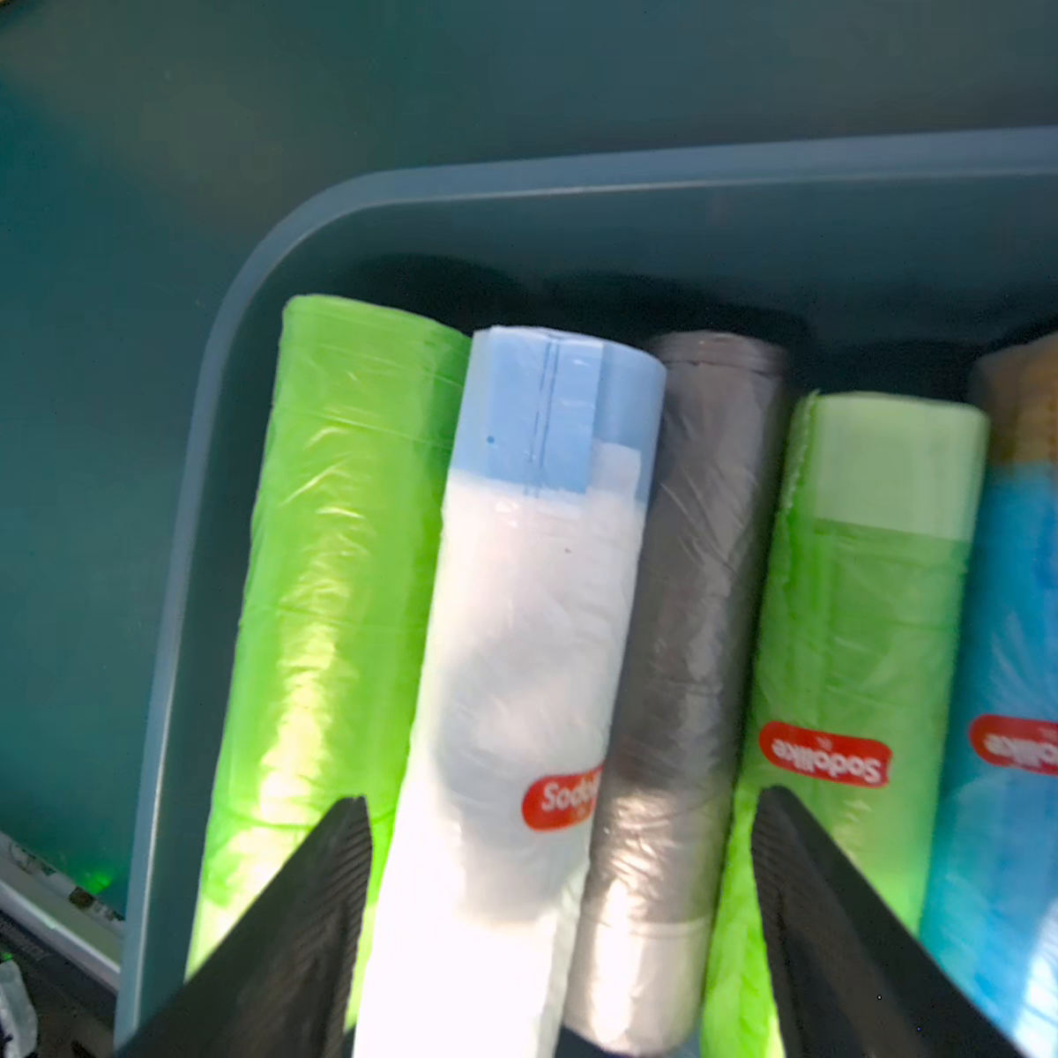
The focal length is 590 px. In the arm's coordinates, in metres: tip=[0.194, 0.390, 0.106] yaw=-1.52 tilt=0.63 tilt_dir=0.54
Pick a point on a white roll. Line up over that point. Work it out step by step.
White roll: pixel (516, 659)
Spot straight below the gripper: (595, 798)
Error right in the image ≈ -0.013 m
Error up in the image ≈ 0.026 m
Image right, in the arm's axes = (cos(yaw), sin(yaw)) = (cos(-1.52), sin(-1.52)) = (0.051, -0.999)
Image up, in the arm's axes = (-sin(yaw), cos(yaw)) = (0.999, 0.051)
Move = error right × image right + error up × image up = -0.013 × (0.051, -0.999) + 0.026 × (0.999, 0.051) = (0.025, 0.014) m
Goal = tip + move = (0.194, 0.390) + (0.025, 0.014) = (0.219, 0.404) m
Length of the move = √(0.025² + 0.014²) = 0.029 m
Lined up already (within 0.02 m)? 0.029 ≥ 0.02, so no
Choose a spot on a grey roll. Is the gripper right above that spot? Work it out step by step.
Grey roll: pixel (688, 641)
Spot straight below the gripper: (595, 798)
Error right in the image ≈ 0.016 m
Error up in the image ≈ 0.026 m
Image right, in the arm's axes = (cos(yaw), sin(yaw)) = (cos(-1.52), sin(-1.52)) = (0.051, -0.999)
Image up, in the arm's axes = (-sin(yaw), cos(yaw)) = (0.999, 0.051)
Move = error right × image right + error up × image up = 0.016 × (0.051, -0.999) + 0.026 × (0.999, 0.051) = (0.027, -0.015) m
Goal = tip + move = (0.194, 0.390) + (0.027, -0.015) = (0.221, 0.375) m
Length of the move = √(0.027² + (-0.015)²) = 0.031 m
Lined up (within 0.02 m)? 0.031 ≥ 0.02, so no
